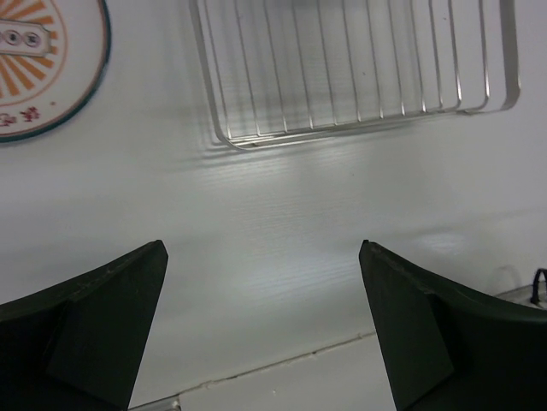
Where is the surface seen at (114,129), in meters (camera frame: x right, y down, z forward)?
(-0.156, -0.073, 0.322)

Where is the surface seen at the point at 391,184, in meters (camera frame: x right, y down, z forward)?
(0.144, -0.027, 0.421)

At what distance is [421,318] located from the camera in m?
0.086

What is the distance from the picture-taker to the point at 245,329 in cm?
37.7

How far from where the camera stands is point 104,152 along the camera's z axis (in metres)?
0.320

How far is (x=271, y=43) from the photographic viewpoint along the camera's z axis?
0.361 metres

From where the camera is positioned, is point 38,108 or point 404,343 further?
point 38,108

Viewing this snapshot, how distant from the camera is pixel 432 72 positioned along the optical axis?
1.406ft

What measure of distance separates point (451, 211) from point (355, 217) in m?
0.149

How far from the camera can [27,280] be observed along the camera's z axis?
0.308 meters

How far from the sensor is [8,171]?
298 mm

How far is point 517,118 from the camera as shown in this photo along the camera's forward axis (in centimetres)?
48.0

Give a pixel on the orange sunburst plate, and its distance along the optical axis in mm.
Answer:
(38, 64), 295 mm

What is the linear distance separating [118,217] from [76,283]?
255mm

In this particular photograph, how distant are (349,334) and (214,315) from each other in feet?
0.563

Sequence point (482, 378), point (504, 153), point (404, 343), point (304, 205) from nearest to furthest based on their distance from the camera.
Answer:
point (482, 378) → point (404, 343) → point (304, 205) → point (504, 153)

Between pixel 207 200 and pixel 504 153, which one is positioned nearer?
pixel 207 200

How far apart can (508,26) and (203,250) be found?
50.9cm
